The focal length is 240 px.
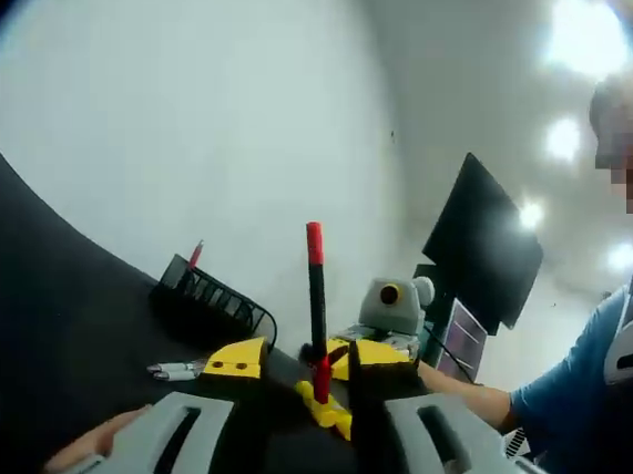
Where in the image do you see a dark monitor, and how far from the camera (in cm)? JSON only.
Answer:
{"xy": [480, 251], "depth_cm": 59.5}

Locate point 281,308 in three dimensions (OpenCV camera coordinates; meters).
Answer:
(-0.152, 0.310, 0.974)

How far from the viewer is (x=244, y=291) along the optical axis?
778 millimetres

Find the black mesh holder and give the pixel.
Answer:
(210, 298)

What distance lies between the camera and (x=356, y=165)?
120.3cm

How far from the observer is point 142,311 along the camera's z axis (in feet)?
0.847

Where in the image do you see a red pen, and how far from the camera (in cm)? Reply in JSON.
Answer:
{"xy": [194, 255], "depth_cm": 33.8}

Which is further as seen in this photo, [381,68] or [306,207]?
[381,68]

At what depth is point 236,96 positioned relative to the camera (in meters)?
0.543

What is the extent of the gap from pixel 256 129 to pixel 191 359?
633 mm

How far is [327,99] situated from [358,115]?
297mm

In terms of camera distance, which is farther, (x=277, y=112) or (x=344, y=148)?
(x=344, y=148)

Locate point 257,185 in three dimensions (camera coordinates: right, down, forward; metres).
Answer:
(-0.185, -0.163, 0.711)

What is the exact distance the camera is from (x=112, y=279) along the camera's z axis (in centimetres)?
26.4

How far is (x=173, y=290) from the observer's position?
32.0cm

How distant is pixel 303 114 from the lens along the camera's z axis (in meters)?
0.787

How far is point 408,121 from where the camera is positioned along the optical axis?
1.599 metres

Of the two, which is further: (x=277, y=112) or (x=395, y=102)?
(x=395, y=102)

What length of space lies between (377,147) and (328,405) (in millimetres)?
1427

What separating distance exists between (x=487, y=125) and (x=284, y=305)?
5.735ft
